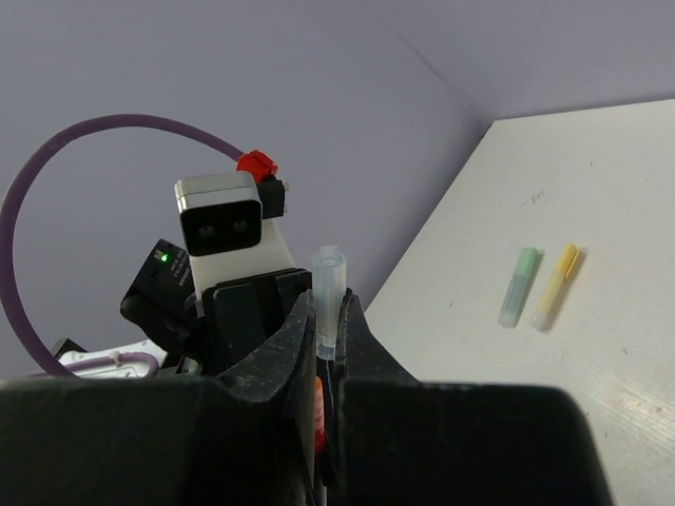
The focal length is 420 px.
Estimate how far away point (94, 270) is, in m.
0.736
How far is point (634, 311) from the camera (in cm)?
44.0
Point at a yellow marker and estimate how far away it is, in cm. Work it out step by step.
Location: (556, 288)
Edge pixels: (536, 328), (574, 246)
Apparent span = √((574 - 536)² + (328 - 246)²) = 90 px
Real span ≈ 11.6 cm
Depth = focal length · real span / apparent span = 420 · 11.6 / 90 = 54.1 cm
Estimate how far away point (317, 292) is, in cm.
13.5
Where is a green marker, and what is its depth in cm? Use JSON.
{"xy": [520, 286], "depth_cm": 57.1}
